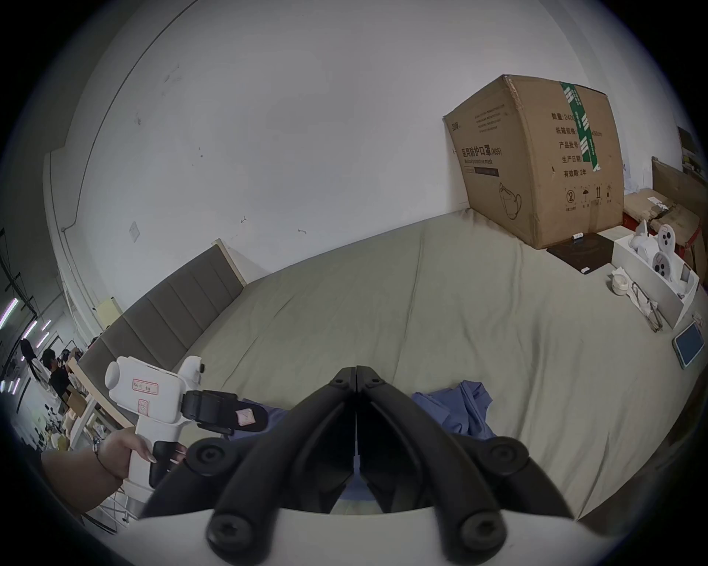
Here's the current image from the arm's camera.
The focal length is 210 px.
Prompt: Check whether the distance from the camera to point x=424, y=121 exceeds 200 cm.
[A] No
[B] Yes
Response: A

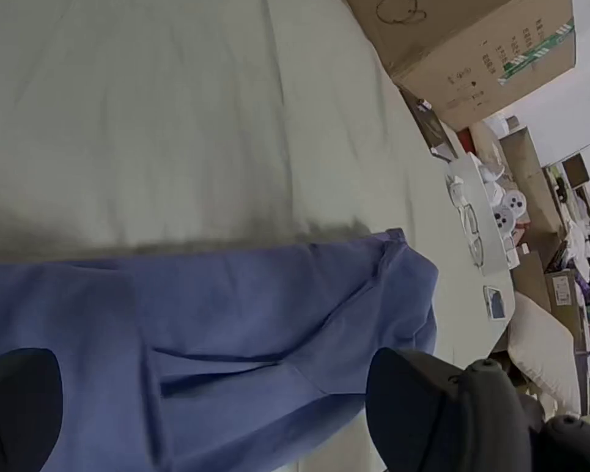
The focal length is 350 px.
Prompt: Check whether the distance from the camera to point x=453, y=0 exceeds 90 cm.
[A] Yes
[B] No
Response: B

